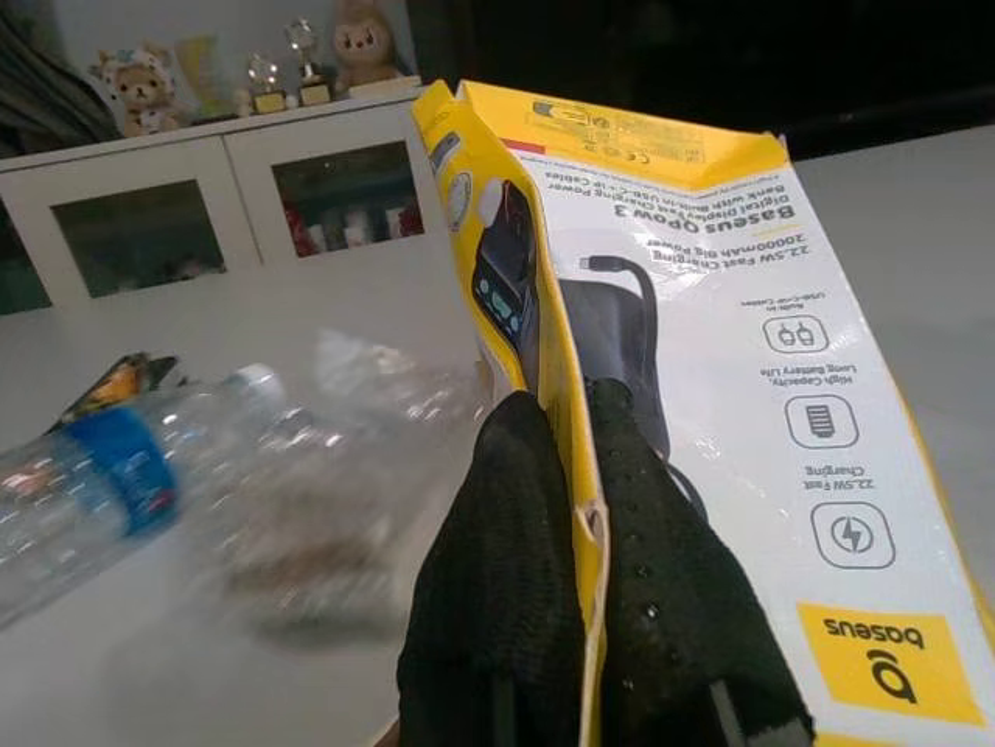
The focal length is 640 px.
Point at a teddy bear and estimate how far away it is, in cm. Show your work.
Location: (136, 77)
Opposite edges: (109, 95), (175, 83)
Apparent span = sqrt((175 - 109)^2 + (95 - 83)^2) = 67 px
True span: about 12.7 cm
Depth = focal length * true span / apparent span = 640 * 12.7 / 67 = 121.3 cm
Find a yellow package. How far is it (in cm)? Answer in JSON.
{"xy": [650, 252], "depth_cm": 15.7}
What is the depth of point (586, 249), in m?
0.151
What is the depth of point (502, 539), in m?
0.065
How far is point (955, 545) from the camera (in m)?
0.101
